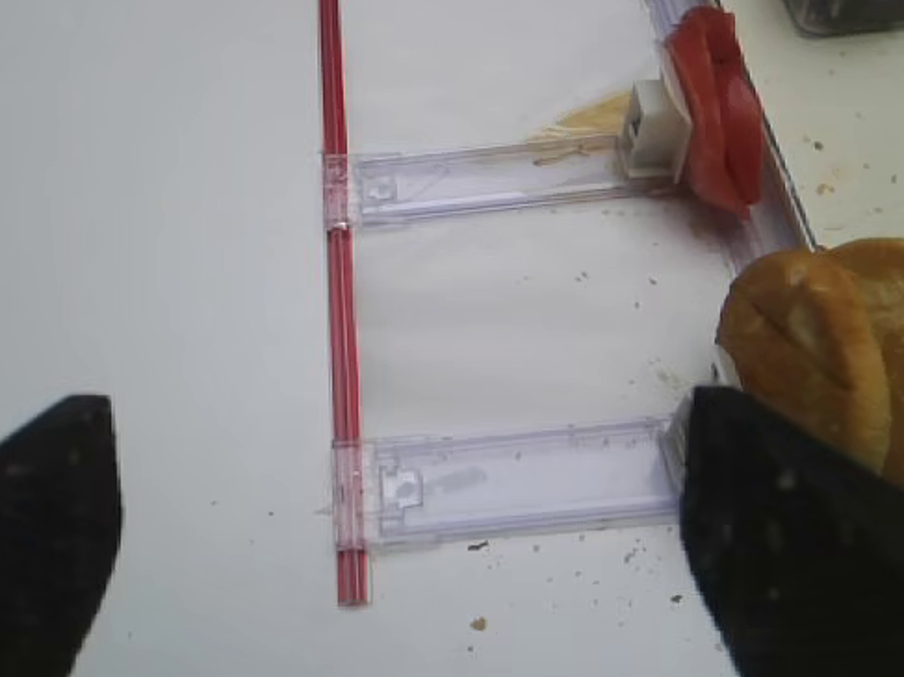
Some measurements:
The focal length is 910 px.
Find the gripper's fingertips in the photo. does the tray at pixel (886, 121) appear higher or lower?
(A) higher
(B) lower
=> (A) higher
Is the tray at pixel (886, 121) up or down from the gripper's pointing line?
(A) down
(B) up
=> (A) down
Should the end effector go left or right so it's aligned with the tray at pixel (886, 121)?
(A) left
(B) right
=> (B) right
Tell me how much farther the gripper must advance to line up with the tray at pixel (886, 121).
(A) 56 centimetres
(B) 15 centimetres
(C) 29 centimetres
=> (C) 29 centimetres
